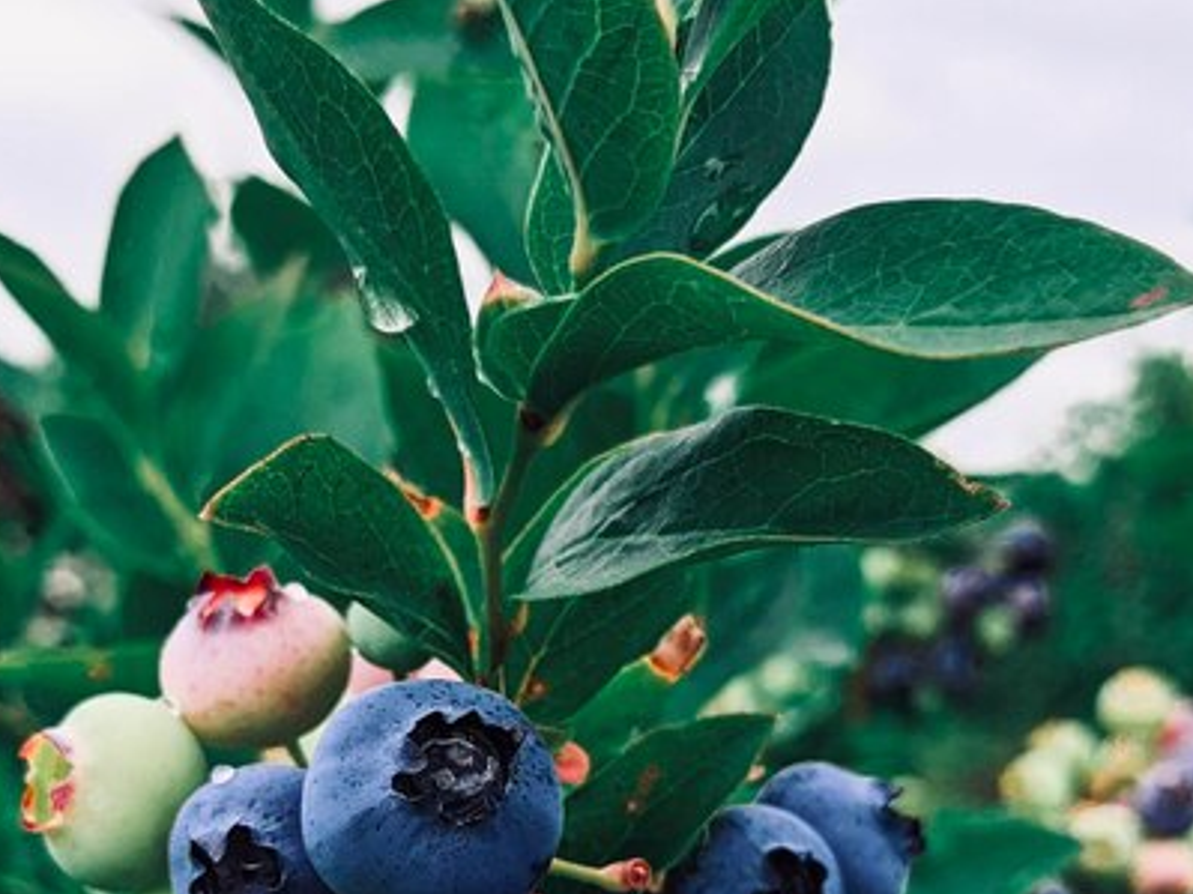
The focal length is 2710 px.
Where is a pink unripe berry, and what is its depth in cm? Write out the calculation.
Location: (255, 662)
Edges: (162, 683), (348, 641)
Span in pixels = sqrt((348 - 162)^2 + (683 - 641)^2) = 191 px
True span: about 1.3 cm
Depth = focal length * true span / span in pixels = 2710 * 1.3 / 191 = 18.4 cm
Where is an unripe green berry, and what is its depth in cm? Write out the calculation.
Location: (112, 790)
Edges: (85, 883), (136, 698)
Span in pixels = sqrt((136 - 85)^2 + (883 - 698)^2) = 192 px
True span: about 1.3 cm
Depth = focal length * true span / span in pixels = 2710 * 1.3 / 192 = 18.3 cm
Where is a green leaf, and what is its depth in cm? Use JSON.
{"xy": [351, 183], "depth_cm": 16.4}
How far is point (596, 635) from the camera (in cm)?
18.4
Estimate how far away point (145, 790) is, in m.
0.18
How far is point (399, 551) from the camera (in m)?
0.17
